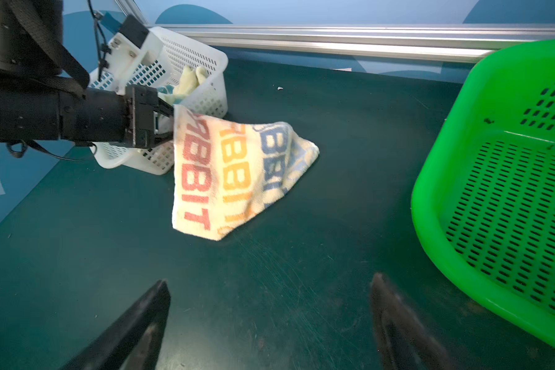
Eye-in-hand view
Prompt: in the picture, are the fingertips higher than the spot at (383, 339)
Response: Yes.

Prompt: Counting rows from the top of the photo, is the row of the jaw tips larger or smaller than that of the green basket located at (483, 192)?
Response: Larger.

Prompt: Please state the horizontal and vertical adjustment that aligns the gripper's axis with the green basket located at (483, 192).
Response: Right by 26.0 cm; down by 4.0 cm.

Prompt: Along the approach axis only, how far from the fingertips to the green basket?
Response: About 13.8 cm.

